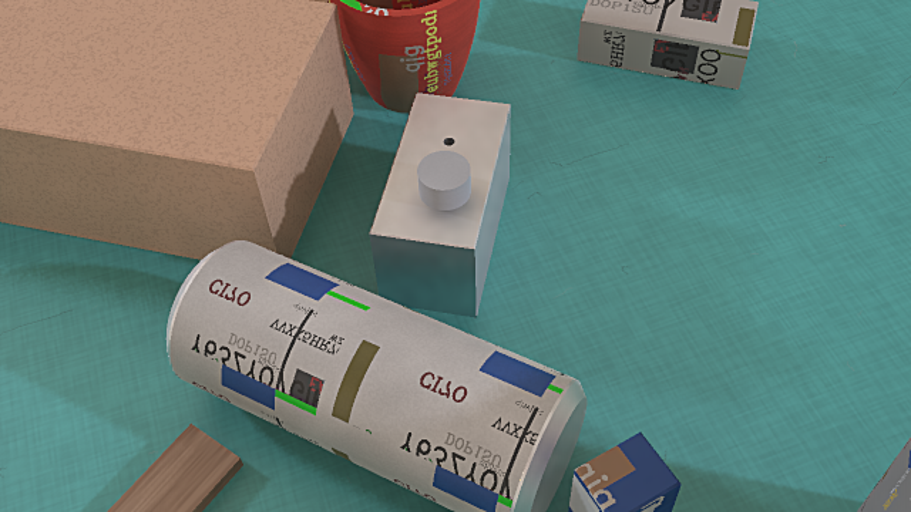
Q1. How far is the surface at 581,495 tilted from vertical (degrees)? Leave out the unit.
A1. 0

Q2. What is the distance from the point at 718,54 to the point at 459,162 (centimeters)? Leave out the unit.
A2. 15.0

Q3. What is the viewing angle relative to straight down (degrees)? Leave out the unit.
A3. 37

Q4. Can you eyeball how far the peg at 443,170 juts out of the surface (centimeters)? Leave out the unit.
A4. 1.1

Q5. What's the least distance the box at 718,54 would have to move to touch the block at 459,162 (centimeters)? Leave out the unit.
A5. 7.9

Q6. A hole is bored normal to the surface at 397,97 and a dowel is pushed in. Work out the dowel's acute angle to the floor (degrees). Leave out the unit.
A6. 17

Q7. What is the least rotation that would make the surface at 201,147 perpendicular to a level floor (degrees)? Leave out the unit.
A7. 90

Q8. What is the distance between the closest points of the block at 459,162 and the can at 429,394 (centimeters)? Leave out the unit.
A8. 1.7

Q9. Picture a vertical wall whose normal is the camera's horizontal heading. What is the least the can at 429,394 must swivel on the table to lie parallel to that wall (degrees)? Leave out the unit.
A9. 28

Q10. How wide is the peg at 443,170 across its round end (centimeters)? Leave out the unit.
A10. 1.9

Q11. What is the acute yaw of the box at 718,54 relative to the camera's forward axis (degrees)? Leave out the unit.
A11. 70

